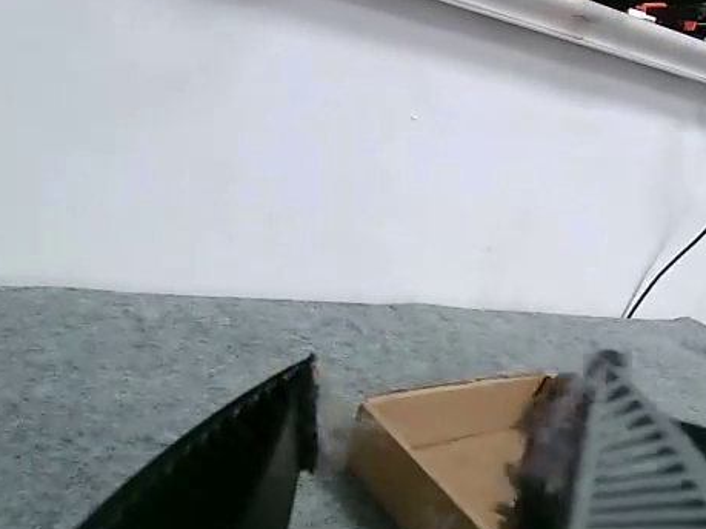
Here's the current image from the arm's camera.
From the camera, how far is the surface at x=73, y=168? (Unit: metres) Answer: 0.431
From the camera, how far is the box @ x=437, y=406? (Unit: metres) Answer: 0.389
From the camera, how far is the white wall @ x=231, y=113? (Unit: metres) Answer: 0.458
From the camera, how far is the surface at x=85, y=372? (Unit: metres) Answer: 0.377
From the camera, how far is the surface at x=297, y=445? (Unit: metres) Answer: 0.116
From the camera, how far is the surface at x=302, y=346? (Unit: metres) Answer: 0.473
